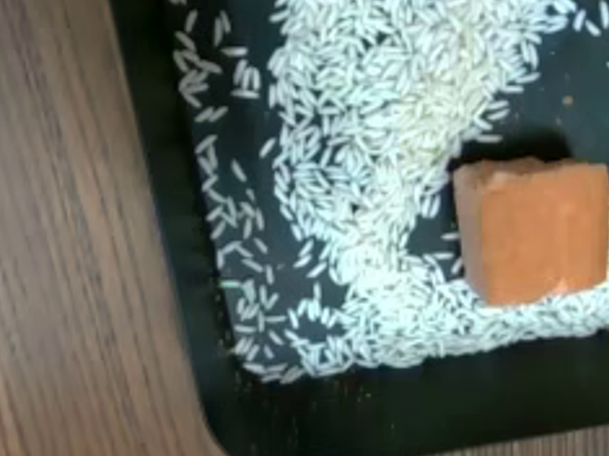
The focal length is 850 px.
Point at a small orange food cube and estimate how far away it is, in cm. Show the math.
Position in the image: (535, 203)
Endpoints: (530, 158), (539, 298)
Apparent size = sqrt((539 - 530)**2 + (298 - 158)**2) = 140 px
Real size ~ 3.9 cm
Distance from the camera = focal length * real size / apparent size = 850 * 3.9 / 140 = 23.7 cm
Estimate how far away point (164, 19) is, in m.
0.222
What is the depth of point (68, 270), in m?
0.251
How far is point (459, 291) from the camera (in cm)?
25.5
